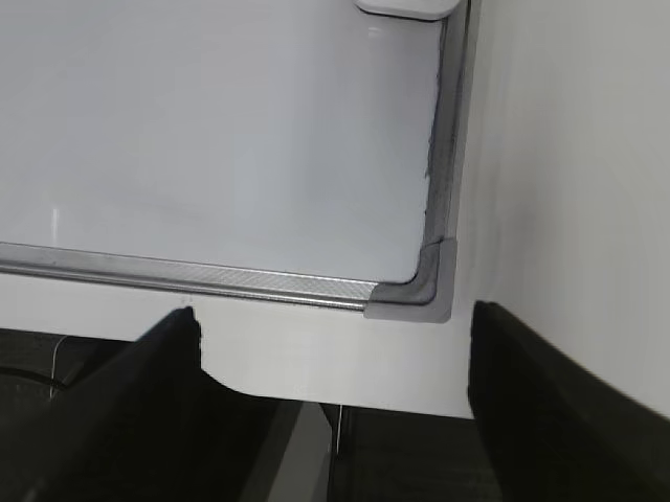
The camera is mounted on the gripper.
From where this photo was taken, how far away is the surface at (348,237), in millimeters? 292 millimeters
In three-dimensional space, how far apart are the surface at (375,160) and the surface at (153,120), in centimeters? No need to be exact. 13 centimeters
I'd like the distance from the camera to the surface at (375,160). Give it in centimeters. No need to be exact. 29 centimeters
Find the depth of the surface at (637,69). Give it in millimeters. 288 millimeters
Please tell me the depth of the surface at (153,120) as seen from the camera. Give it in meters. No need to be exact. 0.30 meters
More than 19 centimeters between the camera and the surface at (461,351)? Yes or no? yes
